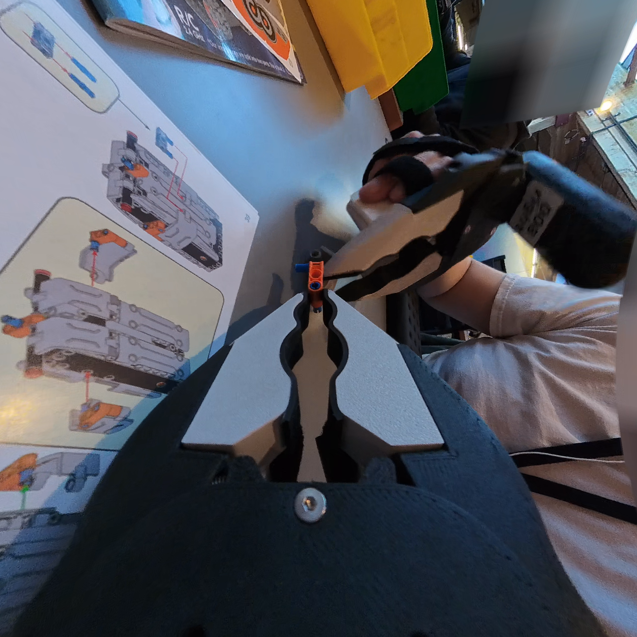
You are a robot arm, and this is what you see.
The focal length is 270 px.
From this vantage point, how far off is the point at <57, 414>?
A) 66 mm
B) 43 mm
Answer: A
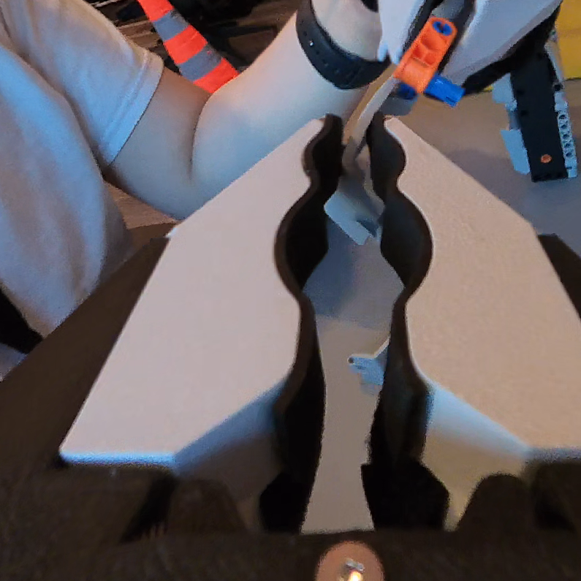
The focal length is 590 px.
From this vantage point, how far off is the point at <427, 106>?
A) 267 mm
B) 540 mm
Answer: B
